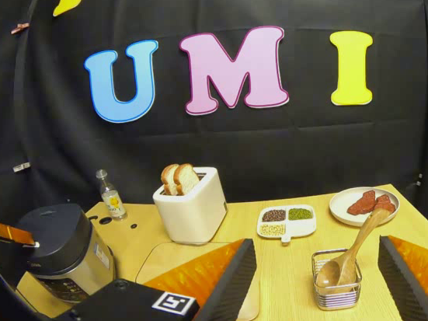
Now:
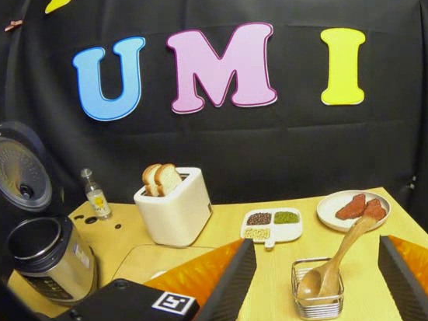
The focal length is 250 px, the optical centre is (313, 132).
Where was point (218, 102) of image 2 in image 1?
[232, 103]
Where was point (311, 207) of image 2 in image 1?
[323, 204]
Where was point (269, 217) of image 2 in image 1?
[284, 213]
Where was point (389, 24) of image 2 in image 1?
[395, 26]
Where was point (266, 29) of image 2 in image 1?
[277, 32]
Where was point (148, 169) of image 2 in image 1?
[167, 169]
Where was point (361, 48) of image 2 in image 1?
[369, 50]
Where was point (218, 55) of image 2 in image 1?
[231, 58]
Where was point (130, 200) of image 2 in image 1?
[146, 199]
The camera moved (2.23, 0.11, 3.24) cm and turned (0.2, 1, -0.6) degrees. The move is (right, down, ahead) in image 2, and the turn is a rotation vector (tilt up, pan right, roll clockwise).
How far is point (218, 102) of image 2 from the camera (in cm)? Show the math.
Same point in image 1: (232, 103)
Lens distortion: too large to triangulate
Estimated depth ≈ 75.4 cm
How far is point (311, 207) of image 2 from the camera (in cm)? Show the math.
Same point in image 1: (323, 204)
Lens distortion: too large to triangulate
Estimated depth ≈ 69.6 cm
